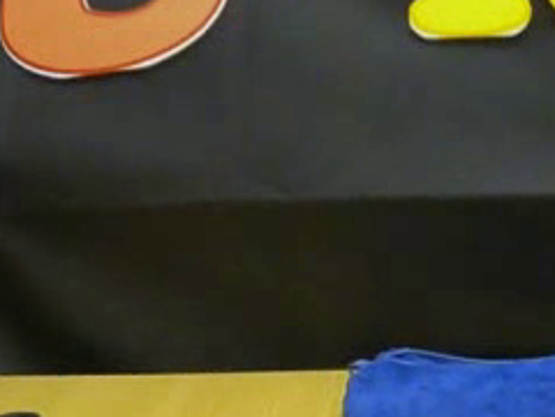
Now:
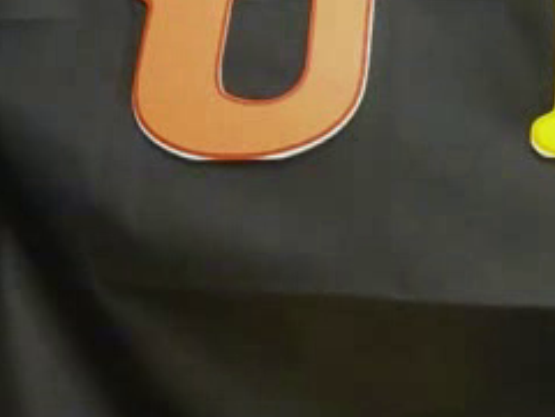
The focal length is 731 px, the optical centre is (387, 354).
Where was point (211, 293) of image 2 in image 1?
[88, 214]
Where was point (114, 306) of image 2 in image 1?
out of view
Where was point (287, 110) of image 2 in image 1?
[152, 17]
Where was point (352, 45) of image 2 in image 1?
out of view
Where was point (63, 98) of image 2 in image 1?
out of view
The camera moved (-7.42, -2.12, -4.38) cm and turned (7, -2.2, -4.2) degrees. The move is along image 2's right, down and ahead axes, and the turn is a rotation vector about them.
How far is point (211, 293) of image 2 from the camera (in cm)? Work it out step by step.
In image 1: (88, 214)
Lens distortion: too large to triangulate
Depth by eye: about 70.9 cm
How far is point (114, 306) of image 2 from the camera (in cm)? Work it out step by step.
In image 1: out of view, so can't triangulate
Depth by eye: about 73.1 cm
